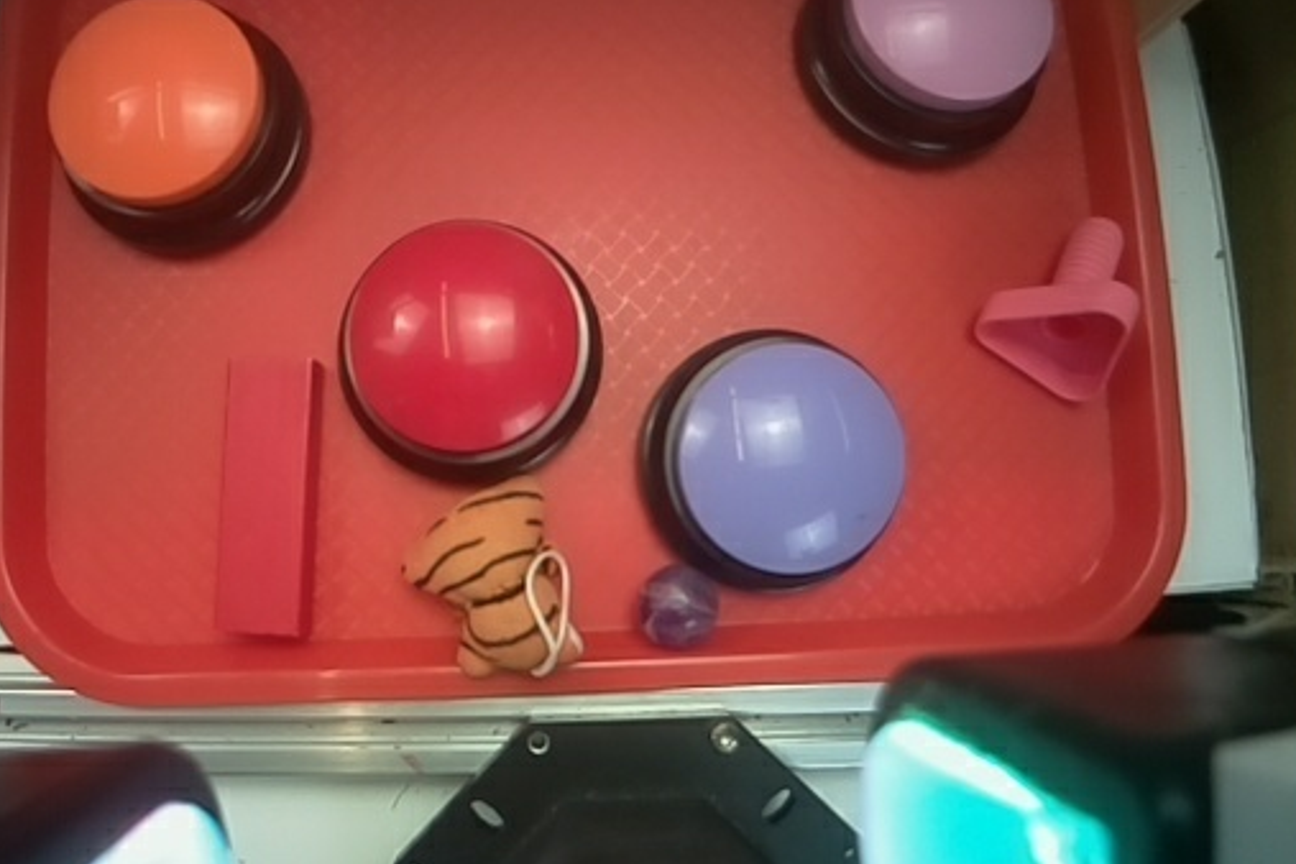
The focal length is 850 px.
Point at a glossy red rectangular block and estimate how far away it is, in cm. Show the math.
Position in the image: (269, 497)
Edges: (260, 634), (275, 361)
Size in pixels = sqrt((275 - 260)^2 + (634 - 361)^2) = 273 px
Physical size: about 8.8 cm
Distance from the camera = focal length * physical size / size in pixels = 850 * 8.8 / 273 = 27.4 cm
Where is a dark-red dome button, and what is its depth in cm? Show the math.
Position in the image: (469, 346)
Edges: (341, 345), (591, 345)
Size in pixels = 591 - 341 = 250 px
Physical size: about 7.7 cm
Distance from the camera = focal length * physical size / size in pixels = 850 * 7.7 / 250 = 26.2 cm
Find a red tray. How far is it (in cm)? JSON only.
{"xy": [599, 98], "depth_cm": 29.2}
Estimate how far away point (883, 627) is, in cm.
28.3
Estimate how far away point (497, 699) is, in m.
0.28
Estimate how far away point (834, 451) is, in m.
0.26
